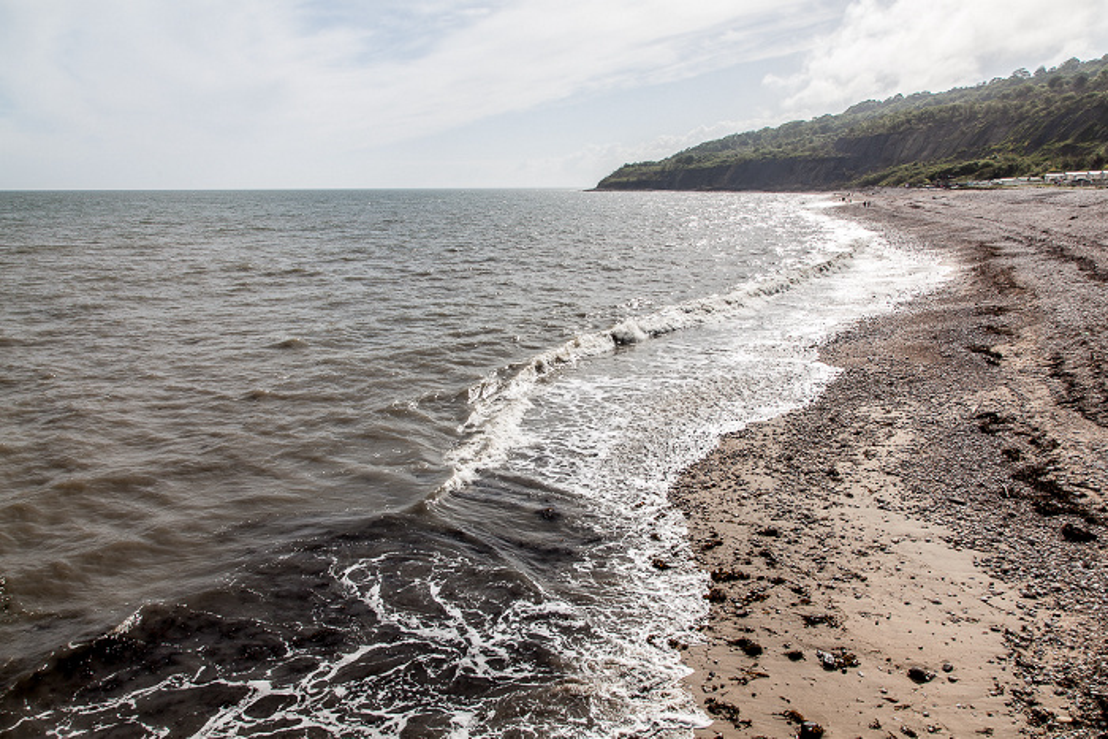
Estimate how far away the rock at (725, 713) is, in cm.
518.8
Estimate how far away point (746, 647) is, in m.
5.895
